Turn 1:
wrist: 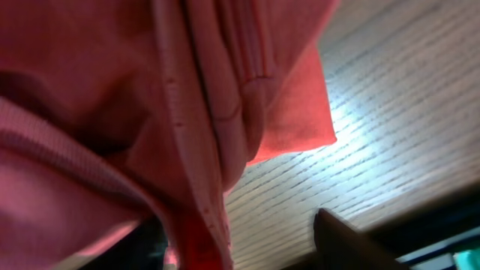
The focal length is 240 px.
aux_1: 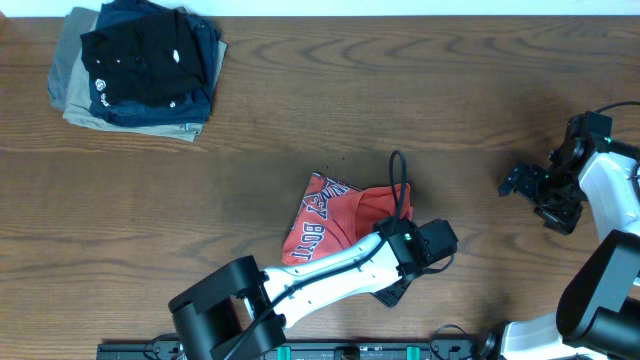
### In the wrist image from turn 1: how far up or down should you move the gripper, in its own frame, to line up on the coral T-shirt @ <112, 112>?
Up 1.6 in.

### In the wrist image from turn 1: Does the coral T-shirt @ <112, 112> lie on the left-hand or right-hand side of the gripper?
Left.

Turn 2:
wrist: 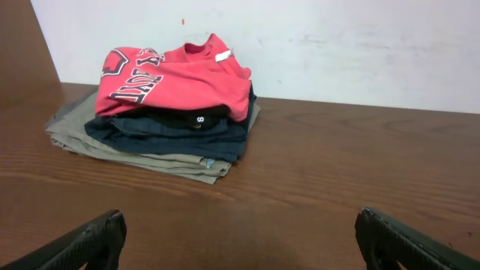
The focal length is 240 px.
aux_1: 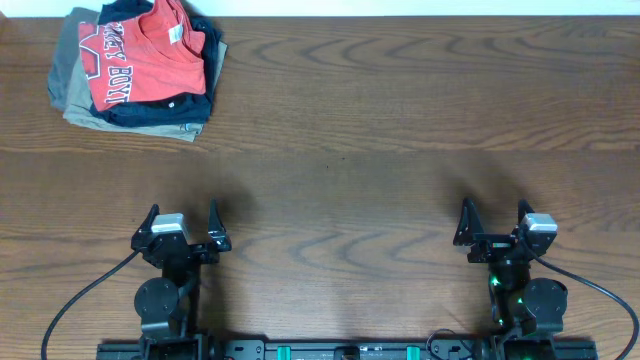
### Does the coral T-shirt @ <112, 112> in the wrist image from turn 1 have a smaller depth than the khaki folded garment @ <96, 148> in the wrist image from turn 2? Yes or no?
Yes.

